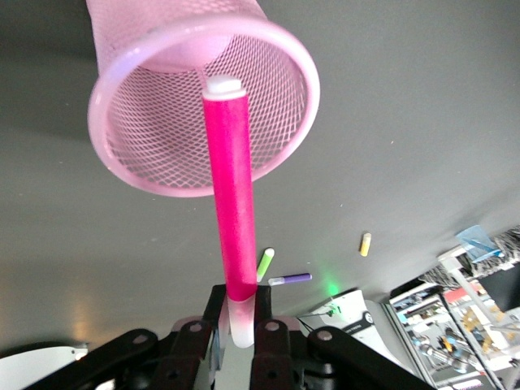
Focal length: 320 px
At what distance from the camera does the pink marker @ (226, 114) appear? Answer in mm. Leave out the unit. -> 97
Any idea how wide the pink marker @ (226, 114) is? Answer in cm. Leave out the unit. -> 1.4
